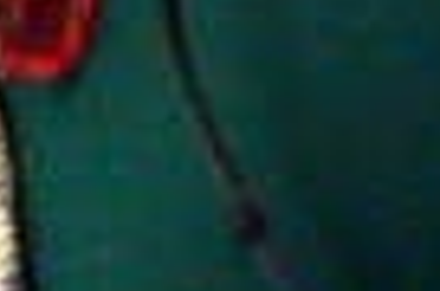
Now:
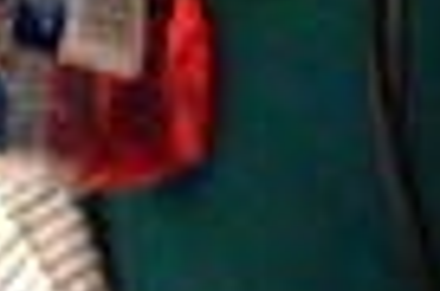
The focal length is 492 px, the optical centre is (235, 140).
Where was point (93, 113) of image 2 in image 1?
[12, 21]
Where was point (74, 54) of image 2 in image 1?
out of view
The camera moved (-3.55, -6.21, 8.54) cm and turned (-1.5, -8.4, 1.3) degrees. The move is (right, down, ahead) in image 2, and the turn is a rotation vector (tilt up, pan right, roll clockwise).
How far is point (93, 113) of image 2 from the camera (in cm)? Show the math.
Same point in image 1: (12, 21)
Lens distortion: too large to triangulate
Depth ≈ 17.3 cm
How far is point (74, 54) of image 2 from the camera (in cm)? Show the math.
Same point in image 1: out of view, so can't triangulate
Depth ≈ 16.4 cm
